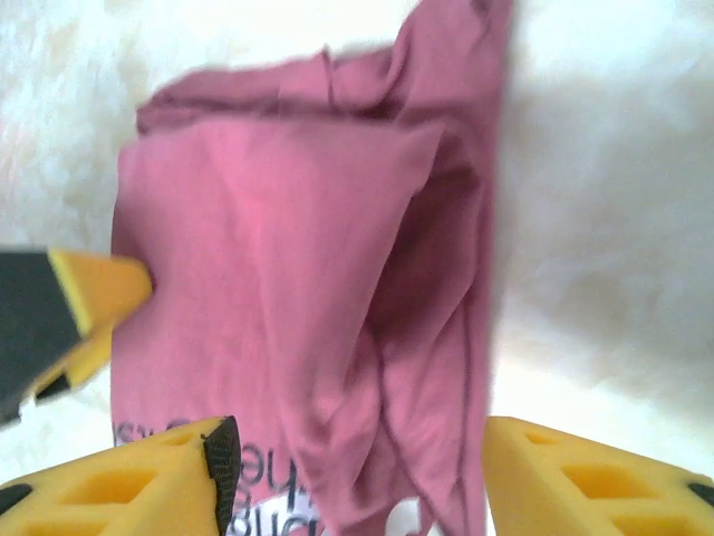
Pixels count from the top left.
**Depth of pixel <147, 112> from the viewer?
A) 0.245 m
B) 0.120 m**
A

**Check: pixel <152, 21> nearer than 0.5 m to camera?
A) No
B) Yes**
B

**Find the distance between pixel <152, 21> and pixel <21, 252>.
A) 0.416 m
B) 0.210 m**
B

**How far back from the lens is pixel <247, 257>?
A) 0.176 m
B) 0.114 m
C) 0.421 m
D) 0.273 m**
A

